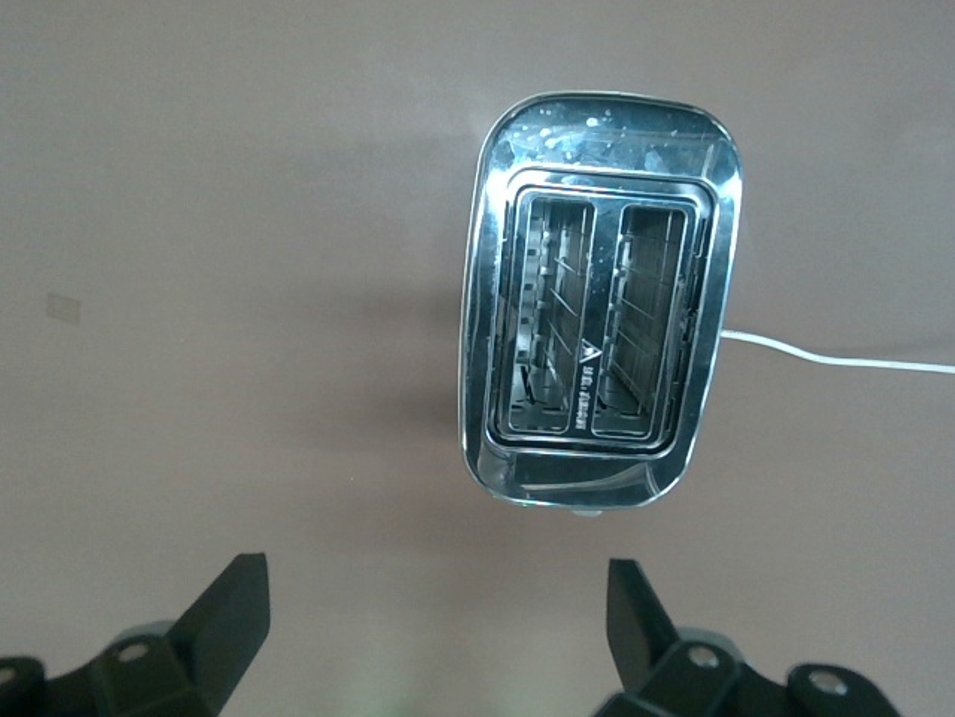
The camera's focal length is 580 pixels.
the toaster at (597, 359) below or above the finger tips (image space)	above
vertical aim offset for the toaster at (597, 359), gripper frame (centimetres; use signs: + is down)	-3.9
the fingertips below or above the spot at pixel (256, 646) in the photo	above
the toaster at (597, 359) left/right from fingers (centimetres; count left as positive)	-8.3
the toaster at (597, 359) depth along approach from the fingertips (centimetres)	18.9
